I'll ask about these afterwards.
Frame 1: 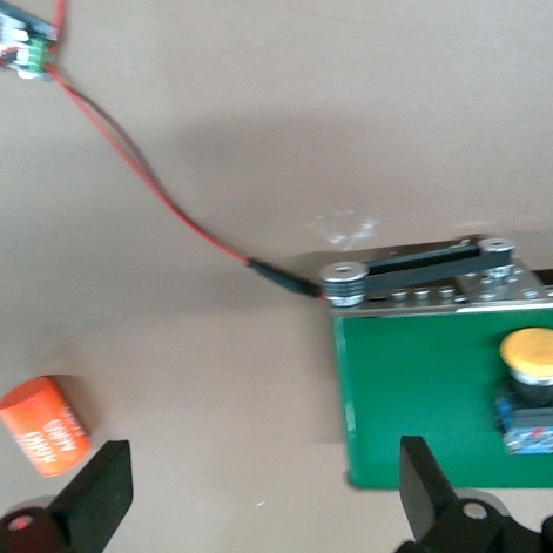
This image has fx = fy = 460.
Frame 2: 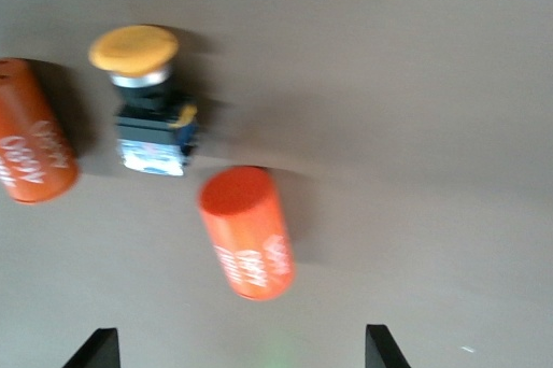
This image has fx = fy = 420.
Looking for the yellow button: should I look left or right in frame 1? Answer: Right
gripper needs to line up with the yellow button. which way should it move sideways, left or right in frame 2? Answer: Left
